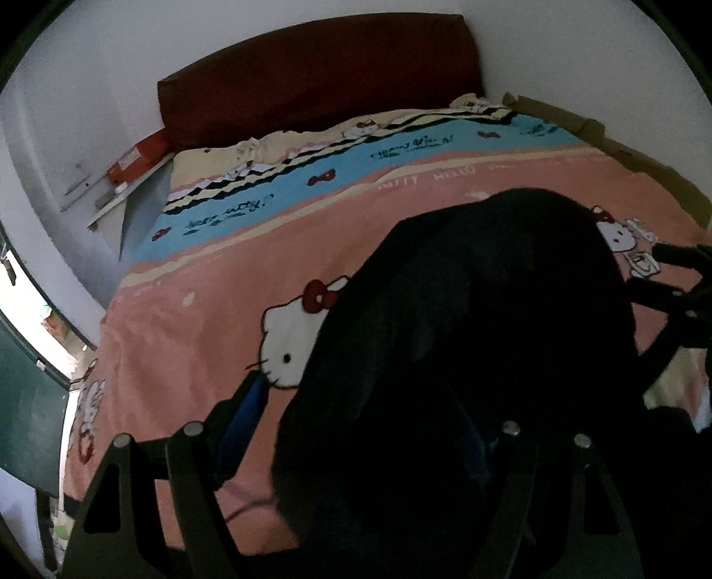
1. Compare the depth of the surface at column 315, row 168 and the surface at column 264, row 441. Which is farther?
surface at column 315, row 168
2. As seen in the photo, which lies farther from the camera: the surface at column 400, row 80 or the surface at column 128, row 306?
surface at column 400, row 80
3. what depth is the surface at column 243, row 253 at
I need it in centimetres.
45.2
4. Find the distance between the surface at column 342, row 91 and the camera. I need it in centimetres.
85.4
5. Find the depth of the surface at column 306, row 147. I need it in centimetres.
79.5
